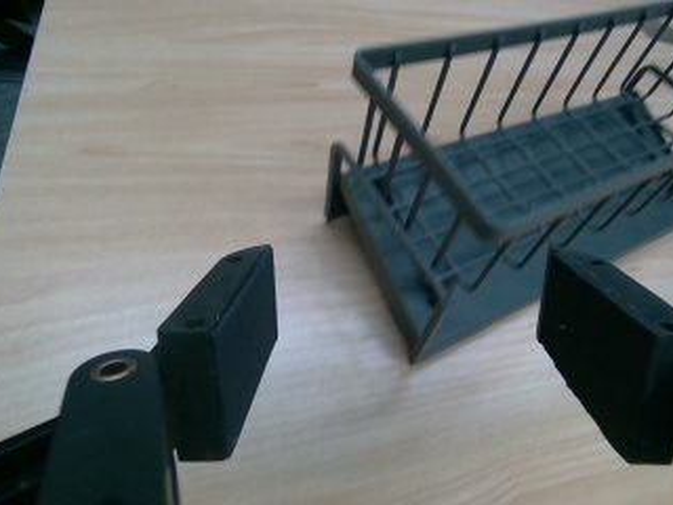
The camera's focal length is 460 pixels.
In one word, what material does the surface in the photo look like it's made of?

Wood

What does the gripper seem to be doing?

It seems to be reaching towards a dark wire rack, with its jaws open and empty.

Range to the basket located at (554, 158)?

25.7 cm

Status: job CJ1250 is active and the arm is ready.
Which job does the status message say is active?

The active job is CJ1250.

please estimate depth for the spot at (528, 402)

21.1 cm

Which one is closer to the lens, the spot at (615, 417) or the spot at (348, 278), in this image?

the spot at (615, 417)

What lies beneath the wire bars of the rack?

A flat, dark tray is under the wire bars.

